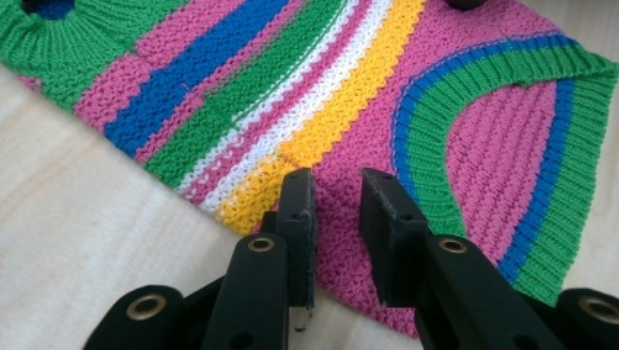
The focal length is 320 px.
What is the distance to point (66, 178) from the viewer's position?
11.1 centimetres

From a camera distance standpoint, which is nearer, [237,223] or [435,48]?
[237,223]

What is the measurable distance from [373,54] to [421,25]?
0.103 ft

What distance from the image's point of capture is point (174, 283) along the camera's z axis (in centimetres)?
10.5

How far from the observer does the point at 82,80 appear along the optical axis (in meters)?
0.10

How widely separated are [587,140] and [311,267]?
0.427 ft

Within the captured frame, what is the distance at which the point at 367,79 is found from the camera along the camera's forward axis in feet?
0.41

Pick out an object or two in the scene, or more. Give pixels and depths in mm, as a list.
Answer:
- sweater [365, 88]: 124 mm

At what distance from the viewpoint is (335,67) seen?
4.95 inches

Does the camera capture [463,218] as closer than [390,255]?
No

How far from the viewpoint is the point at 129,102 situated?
0.10 meters

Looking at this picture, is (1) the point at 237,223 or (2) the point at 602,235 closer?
(1) the point at 237,223

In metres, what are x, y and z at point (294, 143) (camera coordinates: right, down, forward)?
(-0.005, -0.011, 0.107)

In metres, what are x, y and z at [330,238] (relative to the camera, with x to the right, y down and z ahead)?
(0.006, 0.020, 0.098)

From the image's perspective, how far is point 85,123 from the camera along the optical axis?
112 millimetres

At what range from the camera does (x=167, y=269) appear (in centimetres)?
10.6

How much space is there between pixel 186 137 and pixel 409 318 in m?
0.09

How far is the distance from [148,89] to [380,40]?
0.09 meters
